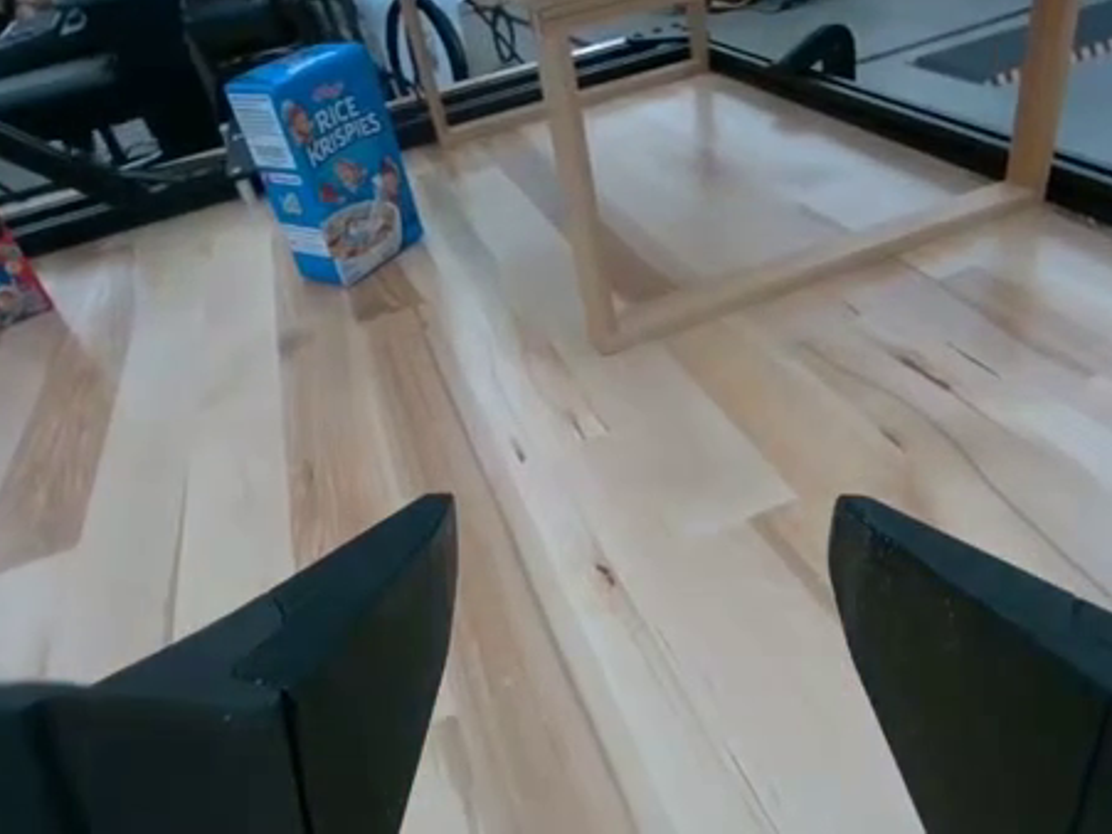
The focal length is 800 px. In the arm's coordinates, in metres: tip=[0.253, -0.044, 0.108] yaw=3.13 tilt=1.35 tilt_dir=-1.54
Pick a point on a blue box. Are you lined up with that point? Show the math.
Blue box: at (331, 166)
Where the gripper would land if lowered vertically: below the image
Offset right in the image: about -0.159 m
Offset up in the image: about 0.374 m
Image right, in the arm's axes = (cos(yaw), sin(yaw)) = (cos(3.13), sin(3.13)) = (-1.000, 0.012)
Image up, in the arm's axes = (-sin(yaw), cos(yaw)) = (-0.012, -1.000)
Move = offset right * image right + offset up * image up = -0.159 * (-1.000, 0.012) + 0.374 * (-0.012, -1.000) = (0.155, -0.376) m
Goal = tip + move = (0.253, -0.044) + (0.155, -0.376) = (0.408, -0.420) m
Distance to move = sqrt(0.155^2 + (-0.376)^2) = 0.407 m
Lined up (within 0.02 m)? 0.407 >= 0.02, so no
